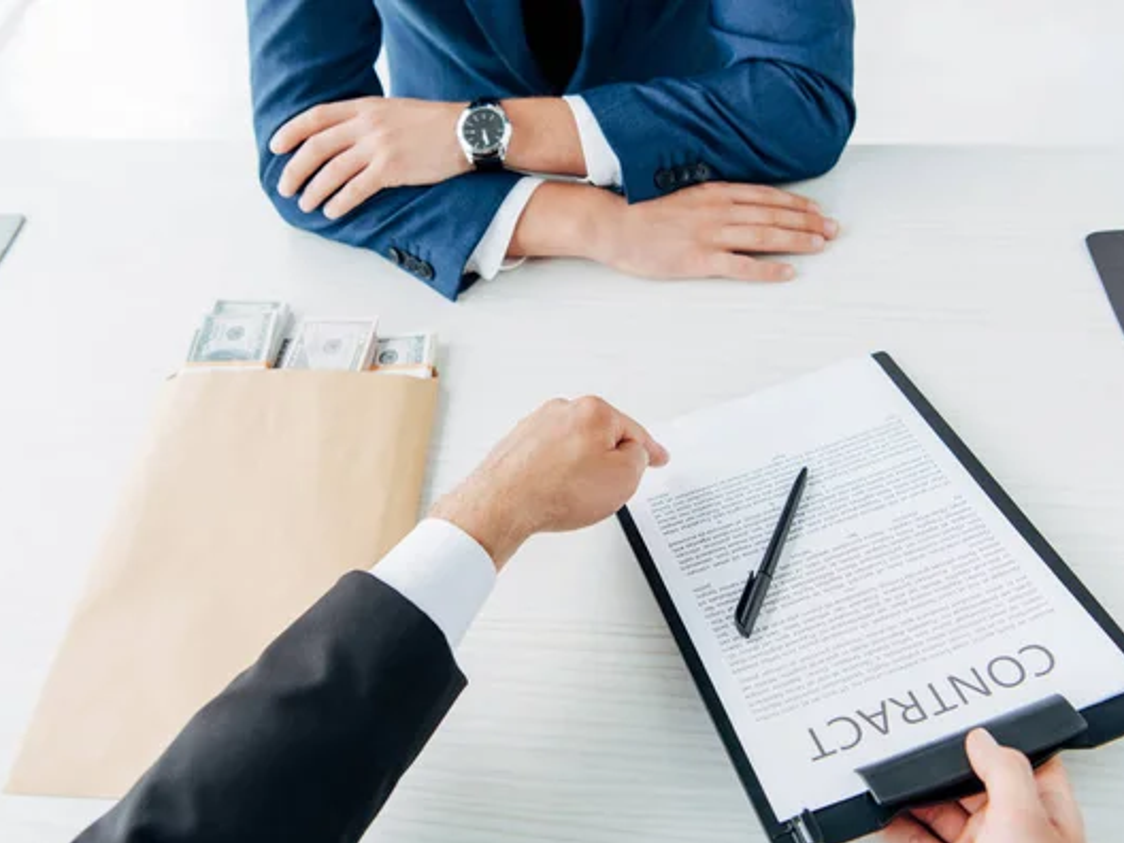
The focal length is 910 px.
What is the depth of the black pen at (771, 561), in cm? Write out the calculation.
Edges: (801, 468), (739, 635)
Actual span across the view ≈ 13.0 cm
Span in the image = √((801 − 739)² + (635 − 468)²) = 178 px
Distance from the camera = focal length × actual span ÷ span in the image = 910 × 13.0 ÷ 178 = 66.5 cm
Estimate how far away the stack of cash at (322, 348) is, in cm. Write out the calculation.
Edges: (286, 345), (373, 346)
Actual span across the view ≈ 8.3 cm
Span in the image = √((373 − 286)² + (346 − 345)²) = 87 px
Distance from the camera = focal length × actual span ÷ span in the image = 910 × 8.3 ÷ 87 = 86.8 cm
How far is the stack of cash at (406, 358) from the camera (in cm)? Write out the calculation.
Edges: (372, 355), (435, 355)
Actual span across the view ≈ 6.0 cm
Span in the image = 435 − 372 = 63 px
Distance from the camera = focal length × actual span ÷ span in the image = 910 × 6.0 ÷ 63 = 86.7 cm
